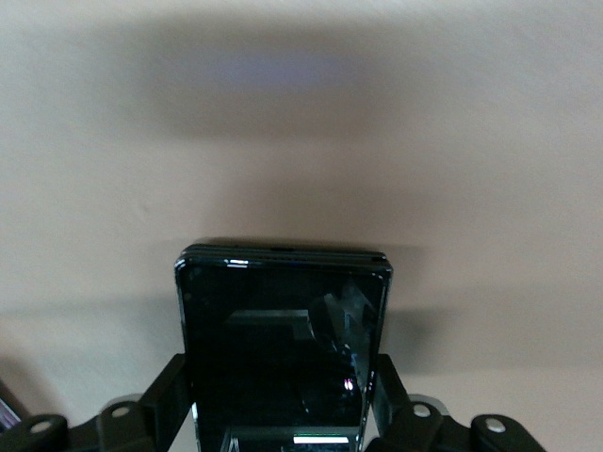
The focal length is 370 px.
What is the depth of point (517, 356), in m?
0.157
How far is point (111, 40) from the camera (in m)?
0.103
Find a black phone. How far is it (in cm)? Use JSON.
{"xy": [284, 322], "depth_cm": 13.0}
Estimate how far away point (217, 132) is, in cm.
11.5
